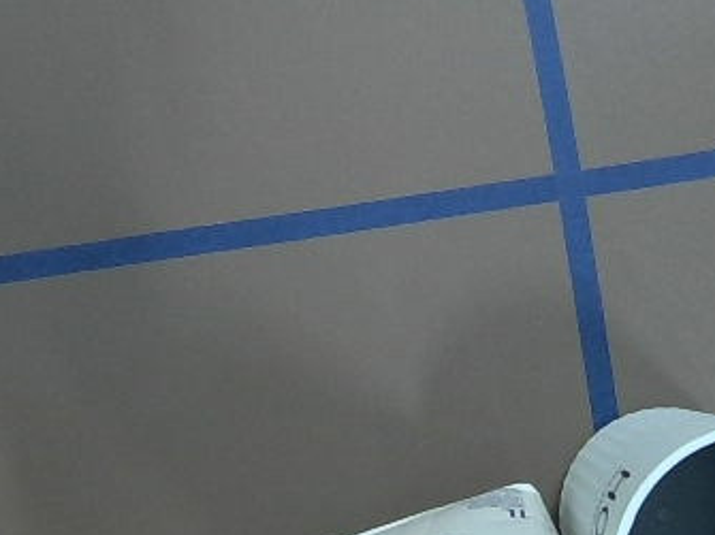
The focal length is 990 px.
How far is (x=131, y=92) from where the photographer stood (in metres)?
0.362

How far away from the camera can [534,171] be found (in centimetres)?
35.3

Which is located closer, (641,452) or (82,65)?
(641,452)

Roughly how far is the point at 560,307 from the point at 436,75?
9.4 centimetres

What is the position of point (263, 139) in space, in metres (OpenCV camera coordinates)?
(-0.033, -0.045, 0.359)

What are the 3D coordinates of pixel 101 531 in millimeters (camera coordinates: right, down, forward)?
(-89, 93, 352)

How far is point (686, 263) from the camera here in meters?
0.348

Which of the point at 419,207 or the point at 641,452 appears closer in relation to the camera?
the point at 641,452

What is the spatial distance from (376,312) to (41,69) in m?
0.146

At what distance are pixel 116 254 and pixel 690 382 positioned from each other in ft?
0.683

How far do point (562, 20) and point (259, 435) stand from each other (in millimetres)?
184

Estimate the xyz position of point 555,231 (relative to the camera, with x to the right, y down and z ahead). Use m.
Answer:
(0.071, -0.013, 0.351)

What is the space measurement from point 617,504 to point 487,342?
0.339 feet

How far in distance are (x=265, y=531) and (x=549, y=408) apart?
109 millimetres

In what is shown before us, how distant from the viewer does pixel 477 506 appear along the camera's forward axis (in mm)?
308

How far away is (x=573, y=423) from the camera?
34.6cm

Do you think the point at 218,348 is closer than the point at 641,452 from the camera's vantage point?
No

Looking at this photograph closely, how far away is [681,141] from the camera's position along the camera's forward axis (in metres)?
0.351

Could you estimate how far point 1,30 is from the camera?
1.200ft

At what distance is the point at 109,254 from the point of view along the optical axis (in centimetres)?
35.8

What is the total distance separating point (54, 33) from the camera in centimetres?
36.5
